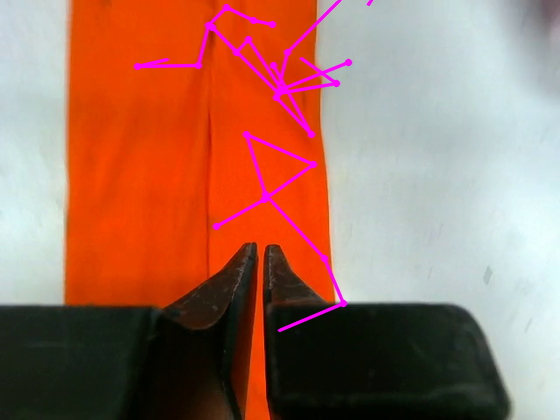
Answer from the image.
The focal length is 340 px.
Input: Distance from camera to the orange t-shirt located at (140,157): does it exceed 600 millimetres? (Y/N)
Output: N
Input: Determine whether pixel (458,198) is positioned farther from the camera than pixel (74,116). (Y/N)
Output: Y
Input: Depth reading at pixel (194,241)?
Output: From the viewpoint of this photo, pixel (194,241) is 271 millimetres away.
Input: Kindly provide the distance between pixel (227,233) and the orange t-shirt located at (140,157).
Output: As the crow flies, pixel (227,233) to the orange t-shirt located at (140,157) is 91 millimetres.
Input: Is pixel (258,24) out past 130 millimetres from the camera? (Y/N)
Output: Y
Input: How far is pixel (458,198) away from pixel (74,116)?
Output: From pixel (458,198) to pixel (74,116) it is 342 millimetres.
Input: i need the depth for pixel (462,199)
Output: Pixel (462,199) is at a depth of 327 millimetres.
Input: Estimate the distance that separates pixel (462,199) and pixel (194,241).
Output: A straight line from pixel (462,199) to pixel (194,241) would be 252 millimetres long.
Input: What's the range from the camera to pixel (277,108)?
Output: In camera coordinates, pixel (277,108) has a depth of 293 millimetres.
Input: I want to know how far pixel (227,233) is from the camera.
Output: The photo places pixel (227,233) at a depth of 277 millimetres.
